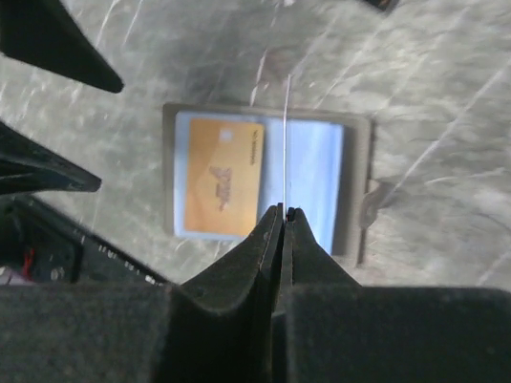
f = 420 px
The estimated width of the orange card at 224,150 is 5.4 centimeters.
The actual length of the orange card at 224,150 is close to 8.4 centimeters.
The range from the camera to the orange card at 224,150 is 30.4 centimeters.
